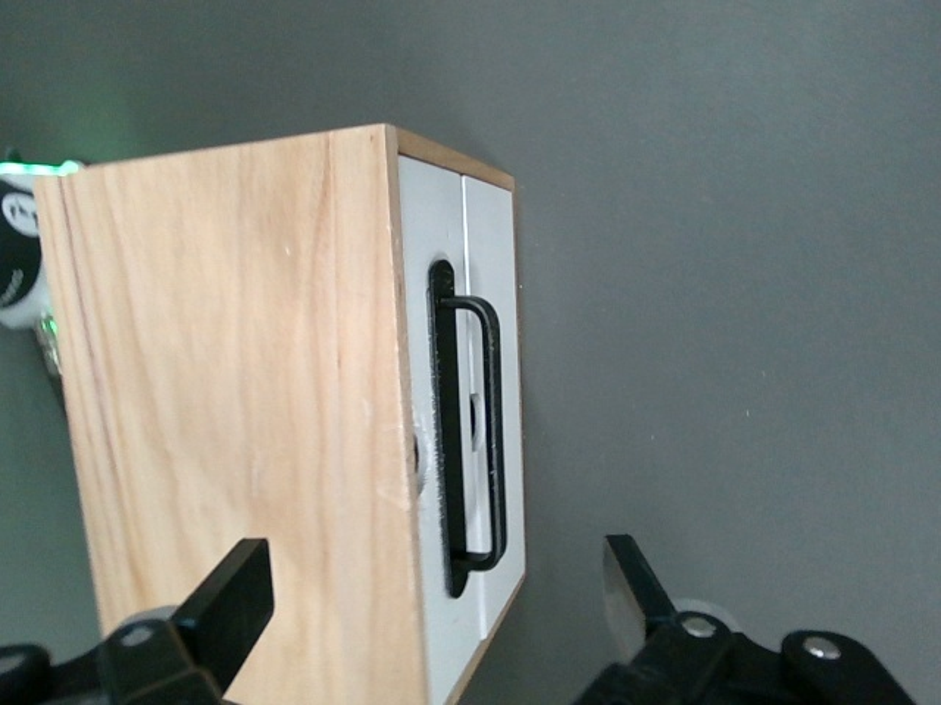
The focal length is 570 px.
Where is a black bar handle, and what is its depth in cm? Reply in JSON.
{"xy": [446, 301], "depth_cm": 32.1}
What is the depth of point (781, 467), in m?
0.43
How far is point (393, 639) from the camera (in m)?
0.32
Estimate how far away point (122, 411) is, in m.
0.36
